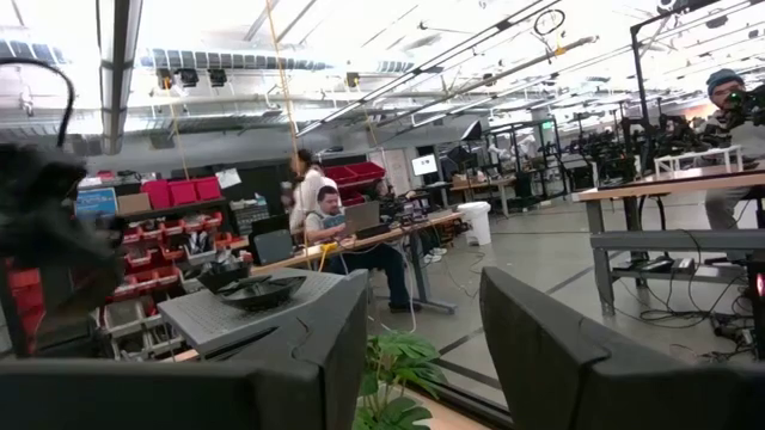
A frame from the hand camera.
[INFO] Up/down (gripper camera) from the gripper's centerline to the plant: Down.
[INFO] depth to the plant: 36.1 centimeters.
